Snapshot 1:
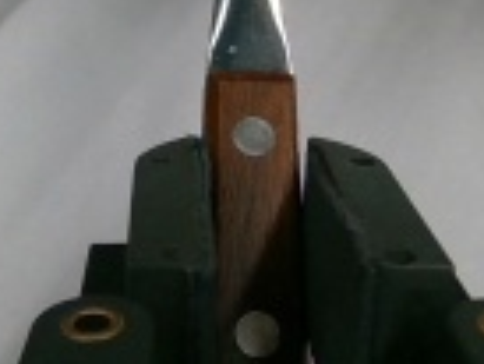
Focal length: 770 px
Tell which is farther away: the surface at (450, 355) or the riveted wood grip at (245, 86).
the riveted wood grip at (245, 86)
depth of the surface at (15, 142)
18.9 cm
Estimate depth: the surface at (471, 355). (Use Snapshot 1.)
6.7 cm
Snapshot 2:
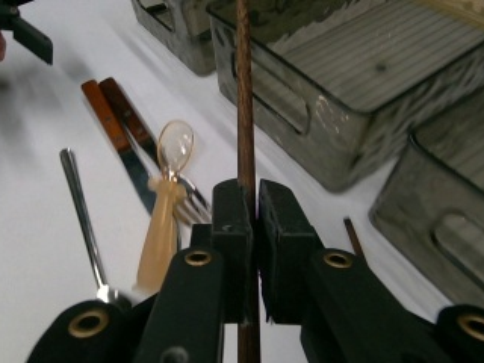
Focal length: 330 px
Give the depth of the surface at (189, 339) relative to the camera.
4.7 cm
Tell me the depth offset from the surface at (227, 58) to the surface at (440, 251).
-7.4 cm
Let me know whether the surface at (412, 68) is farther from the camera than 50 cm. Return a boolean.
false
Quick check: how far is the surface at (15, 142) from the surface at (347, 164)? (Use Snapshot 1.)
11.8 cm
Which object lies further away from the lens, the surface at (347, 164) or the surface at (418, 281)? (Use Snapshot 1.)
the surface at (347, 164)
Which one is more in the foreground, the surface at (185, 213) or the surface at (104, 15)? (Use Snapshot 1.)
the surface at (185, 213)
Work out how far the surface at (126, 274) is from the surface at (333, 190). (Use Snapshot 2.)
14.8 cm
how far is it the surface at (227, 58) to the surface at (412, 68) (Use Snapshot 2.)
16.8 cm
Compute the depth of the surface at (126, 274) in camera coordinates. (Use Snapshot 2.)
20.6 cm
